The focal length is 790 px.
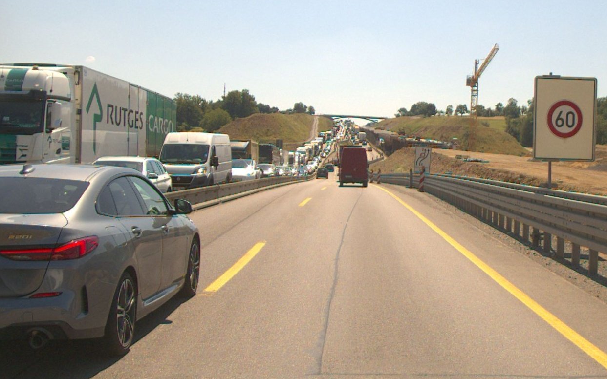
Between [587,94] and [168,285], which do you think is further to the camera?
[587,94]

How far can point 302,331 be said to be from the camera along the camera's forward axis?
7205mm

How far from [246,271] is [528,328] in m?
4.70

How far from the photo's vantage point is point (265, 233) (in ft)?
53.4

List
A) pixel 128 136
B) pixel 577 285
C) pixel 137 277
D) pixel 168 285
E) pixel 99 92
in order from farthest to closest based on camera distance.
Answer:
pixel 128 136 > pixel 99 92 > pixel 577 285 > pixel 168 285 > pixel 137 277

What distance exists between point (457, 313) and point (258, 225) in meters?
10.7

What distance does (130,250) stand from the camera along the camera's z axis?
625 centimetres

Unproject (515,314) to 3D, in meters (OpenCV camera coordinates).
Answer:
(2.18, 1.23, 8.04)

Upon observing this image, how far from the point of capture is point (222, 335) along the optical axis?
276 inches

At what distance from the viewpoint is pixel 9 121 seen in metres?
21.9

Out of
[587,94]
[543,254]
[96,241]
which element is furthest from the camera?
[587,94]

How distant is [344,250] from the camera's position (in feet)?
44.5

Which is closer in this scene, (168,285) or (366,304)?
(168,285)

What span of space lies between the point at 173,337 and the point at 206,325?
58 centimetres

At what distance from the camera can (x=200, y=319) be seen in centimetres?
771

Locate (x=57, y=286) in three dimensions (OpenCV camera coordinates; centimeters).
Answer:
(-146, 55, 488)

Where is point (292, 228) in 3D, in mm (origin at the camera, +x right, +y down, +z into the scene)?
(-252, 832, 17896)

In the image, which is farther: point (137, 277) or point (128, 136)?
point (128, 136)

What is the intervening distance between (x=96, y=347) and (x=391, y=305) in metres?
3.68

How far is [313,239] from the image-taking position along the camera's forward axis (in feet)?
50.7

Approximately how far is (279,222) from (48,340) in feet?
47.6

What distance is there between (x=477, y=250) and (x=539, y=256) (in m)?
1.12

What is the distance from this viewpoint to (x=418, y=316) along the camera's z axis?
7771 mm
